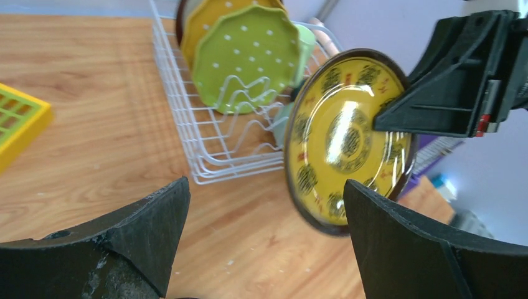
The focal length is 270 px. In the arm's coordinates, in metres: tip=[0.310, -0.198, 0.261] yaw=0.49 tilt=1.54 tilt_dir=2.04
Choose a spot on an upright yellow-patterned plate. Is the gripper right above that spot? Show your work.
Upright yellow-patterned plate: pixel (348, 140)
Where the gripper would land: (181, 277)
Offset right in the picture ≈ 0.080 m
Offset up in the picture ≈ 0.066 m
Picture right, in the arm's axes = (cos(yaw), sin(yaw)) = (cos(0.49), sin(0.49)) = (0.882, 0.471)
Picture up, in the arm's axes = (-sin(yaw), cos(yaw)) = (-0.471, 0.882)
Move = offset right · picture right + offset up · picture up = 0.080 · (0.882, 0.471) + 0.066 · (-0.471, 0.882) = (0.039, 0.096) m
Goal = tip + move = (0.310, -0.198) + (0.039, 0.096) = (0.349, -0.102) m
Distance to move = √(0.039² + 0.096²) = 0.104 m
Lined up (within 0.02 m)? 0.104 ≥ 0.02, so no
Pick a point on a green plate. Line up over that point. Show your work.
Green plate: pixel (246, 56)
Where the gripper would land: (181, 277)
Offset right in the picture ≈ 0.022 m
Offset up in the picture ≈ 0.315 m
Picture right, in the arm's axes = (cos(yaw), sin(yaw)) = (cos(0.49), sin(0.49)) = (0.882, 0.471)
Picture up, in the arm's axes = (-sin(yaw), cos(yaw)) = (-0.471, 0.882)
Move = offset right · picture right + offset up · picture up = 0.022 · (0.882, 0.471) + 0.315 · (-0.471, 0.882) = (-0.129, 0.288) m
Goal = tip + move = (0.310, -0.198) + (-0.129, 0.288) = (0.181, 0.090) m
Distance to move = √((-0.129)² + 0.288²) = 0.316 m
Lined up already (within 0.02 m)? 0.316 ≥ 0.02, so no
